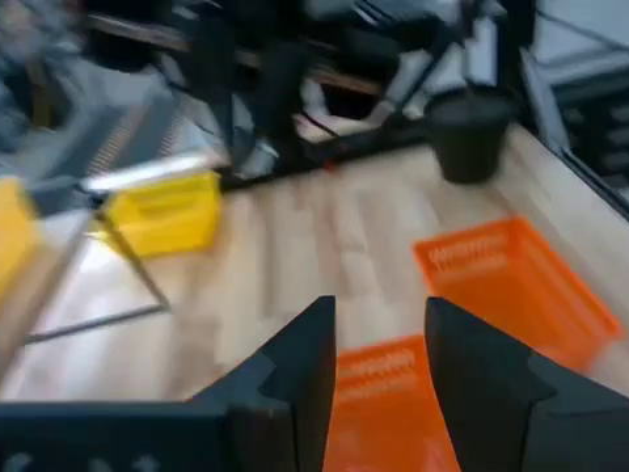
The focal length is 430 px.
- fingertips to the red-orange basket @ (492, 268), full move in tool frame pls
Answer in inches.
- 6.0 in right; 5.2 in down; 13.1 in forward
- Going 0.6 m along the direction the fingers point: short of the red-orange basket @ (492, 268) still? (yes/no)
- no
